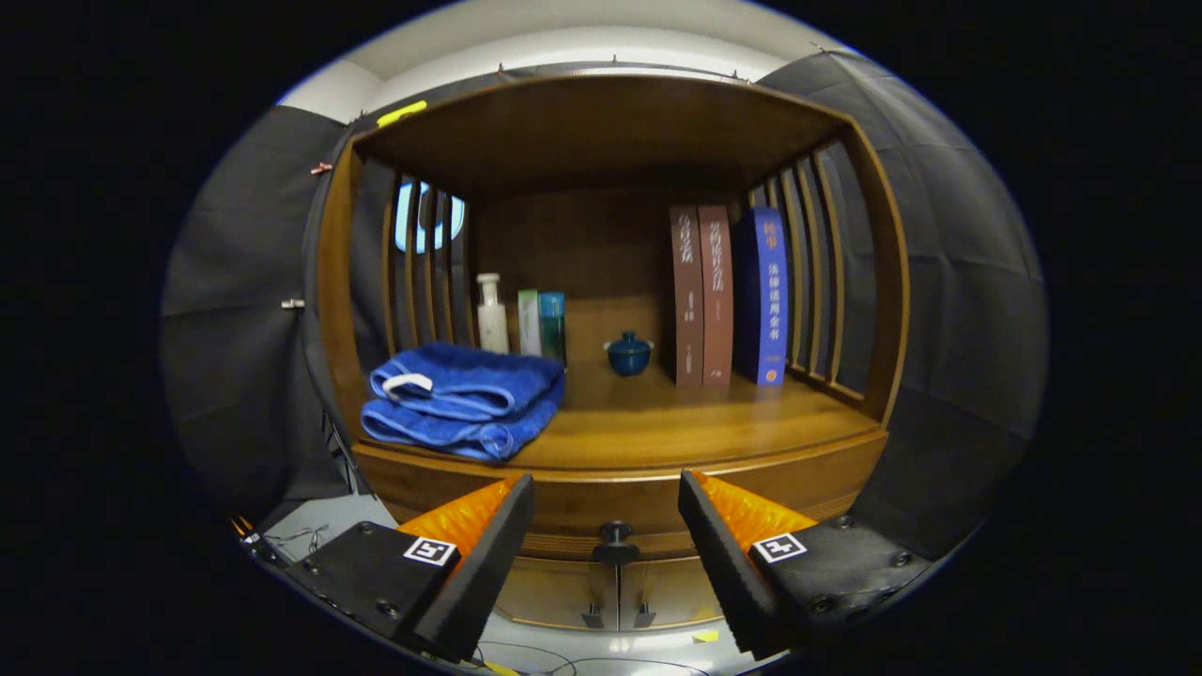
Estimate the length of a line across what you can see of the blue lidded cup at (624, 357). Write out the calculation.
Physical span ~ 7.1 cm
Endpoints: (610, 368), (648, 340)
Span in pixels = sqrt((648 - 610)**2 + (368 - 340)**2) = 47 px
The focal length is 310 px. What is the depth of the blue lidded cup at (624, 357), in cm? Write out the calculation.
Depth = focal length * physical span / span in pixels = 310 * 7.1 / 47 = 46.8 cm
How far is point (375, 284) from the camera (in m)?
0.80
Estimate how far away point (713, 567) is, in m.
0.07
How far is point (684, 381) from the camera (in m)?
0.40
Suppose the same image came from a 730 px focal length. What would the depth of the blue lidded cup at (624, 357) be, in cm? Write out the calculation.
Depth = focal length * physical span / span in pixels = 730 * 7.1 / 47 = 110.3 cm
